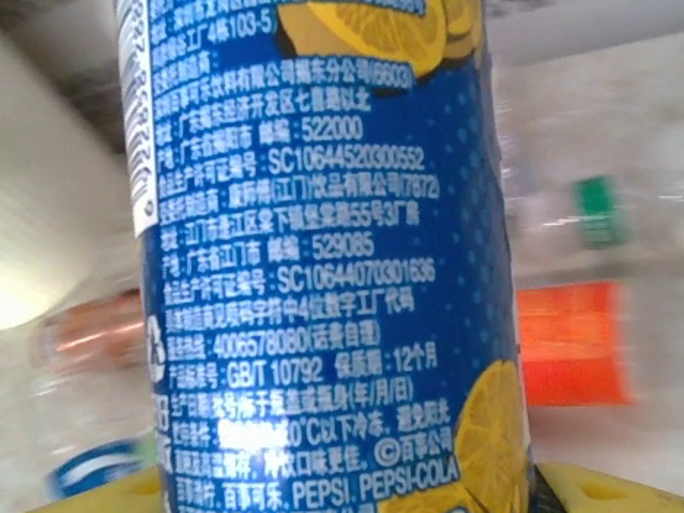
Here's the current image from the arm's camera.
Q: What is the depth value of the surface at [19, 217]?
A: Around 52.5 cm.
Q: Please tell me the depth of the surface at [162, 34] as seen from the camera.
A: About 7.1 cm.
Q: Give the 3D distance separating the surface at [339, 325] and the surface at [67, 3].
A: Around 62.0 cm.
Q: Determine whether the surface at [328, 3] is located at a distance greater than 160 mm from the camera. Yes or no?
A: no
